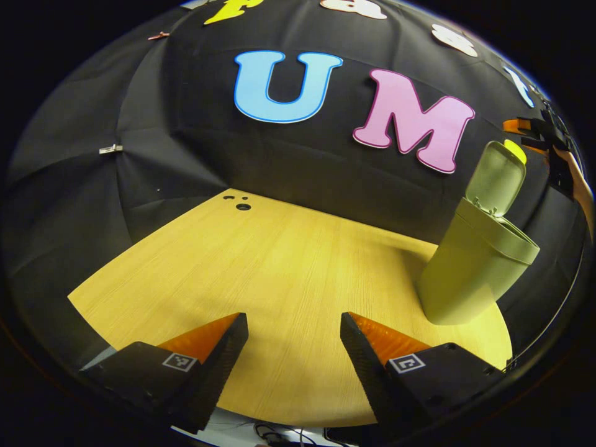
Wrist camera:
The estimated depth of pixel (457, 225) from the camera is 337 mm.
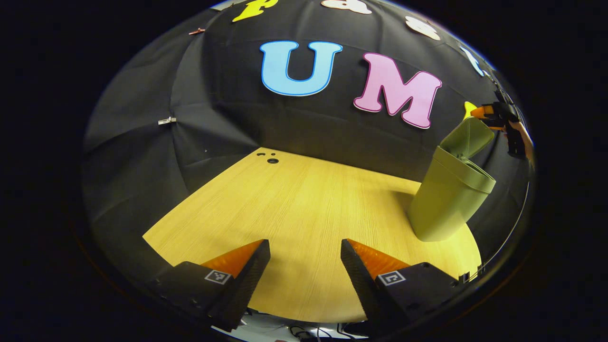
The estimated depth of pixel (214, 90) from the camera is 545 mm.
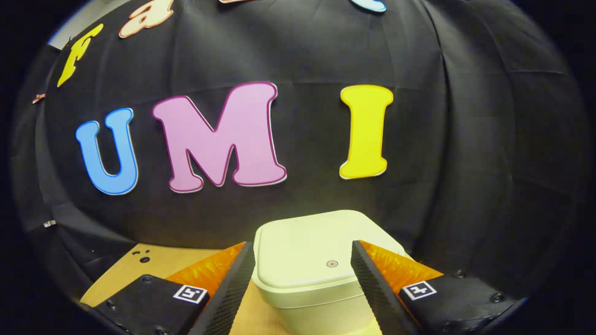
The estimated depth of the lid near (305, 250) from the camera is 265 mm.
